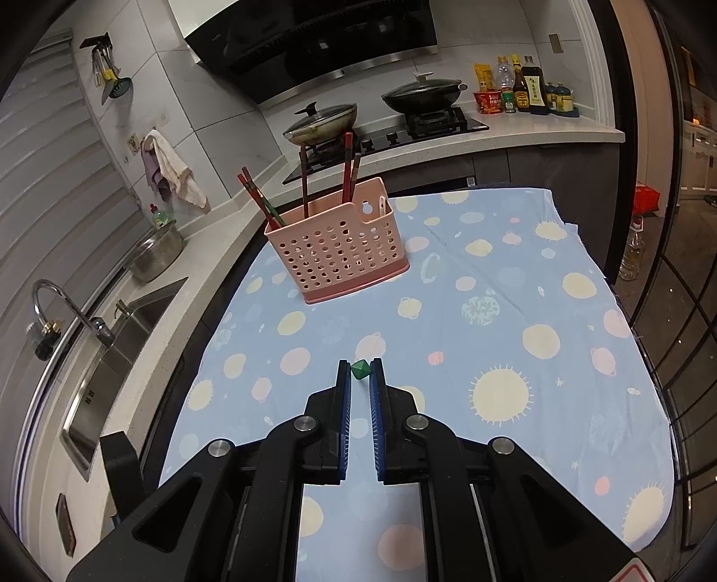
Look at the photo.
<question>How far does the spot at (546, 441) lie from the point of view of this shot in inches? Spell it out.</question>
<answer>eight inches</answer>
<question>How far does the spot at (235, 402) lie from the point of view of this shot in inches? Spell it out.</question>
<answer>fourteen inches</answer>
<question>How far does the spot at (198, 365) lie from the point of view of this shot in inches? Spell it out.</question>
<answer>nineteen inches</answer>
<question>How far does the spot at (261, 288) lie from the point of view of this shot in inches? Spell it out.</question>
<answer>twenty-two inches</answer>
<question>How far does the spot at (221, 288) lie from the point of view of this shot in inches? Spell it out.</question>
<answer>twenty-four inches</answer>
